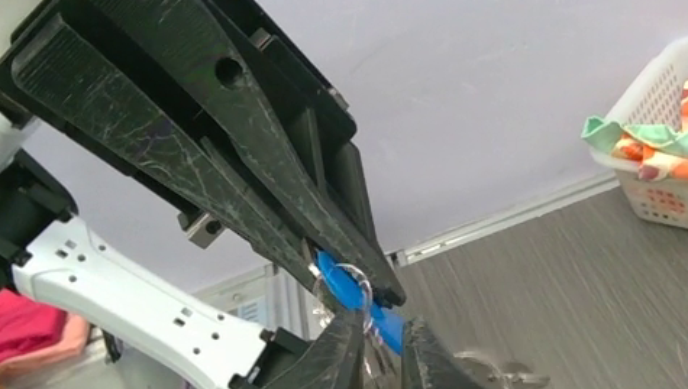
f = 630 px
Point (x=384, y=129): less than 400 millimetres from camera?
No
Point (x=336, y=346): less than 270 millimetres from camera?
Yes
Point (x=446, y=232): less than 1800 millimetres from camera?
Yes
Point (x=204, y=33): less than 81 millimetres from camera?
No
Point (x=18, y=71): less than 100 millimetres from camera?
No
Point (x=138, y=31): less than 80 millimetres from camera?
No
